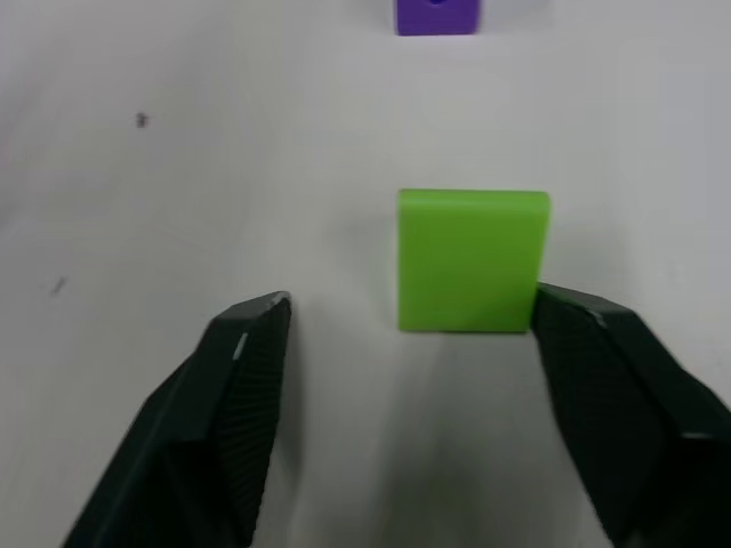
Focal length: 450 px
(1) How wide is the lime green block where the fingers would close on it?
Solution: 0.030 meters
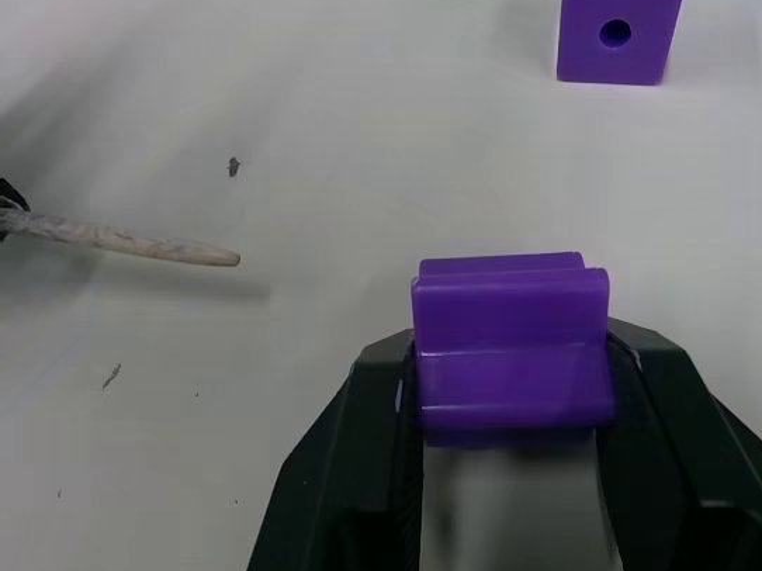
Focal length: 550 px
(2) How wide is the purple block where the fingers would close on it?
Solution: 0.029 meters
